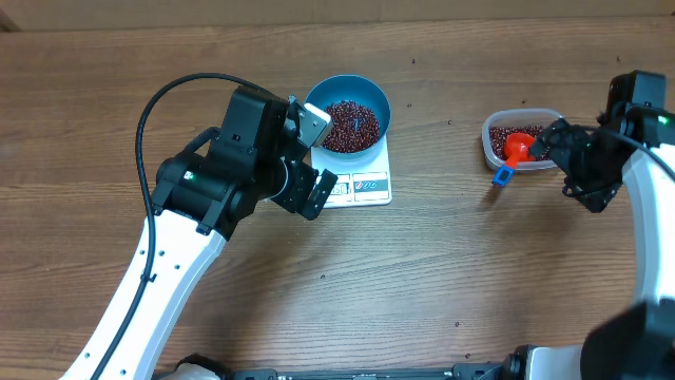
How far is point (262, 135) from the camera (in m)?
0.495
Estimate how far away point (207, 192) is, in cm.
42.9
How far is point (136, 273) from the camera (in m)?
0.409
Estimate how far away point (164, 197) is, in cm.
42.8
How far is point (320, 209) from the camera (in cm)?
61.3
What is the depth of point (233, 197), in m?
0.438
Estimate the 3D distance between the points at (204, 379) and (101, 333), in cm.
27.6
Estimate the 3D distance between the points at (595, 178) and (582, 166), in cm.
2.4
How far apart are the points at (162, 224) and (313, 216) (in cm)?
23.1
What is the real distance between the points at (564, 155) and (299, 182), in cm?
39.0
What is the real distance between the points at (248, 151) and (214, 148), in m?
0.036
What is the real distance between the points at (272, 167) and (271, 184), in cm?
1.9
